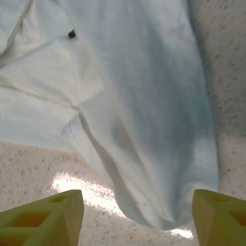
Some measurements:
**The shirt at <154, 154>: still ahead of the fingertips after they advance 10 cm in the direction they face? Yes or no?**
no

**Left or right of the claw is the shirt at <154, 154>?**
right

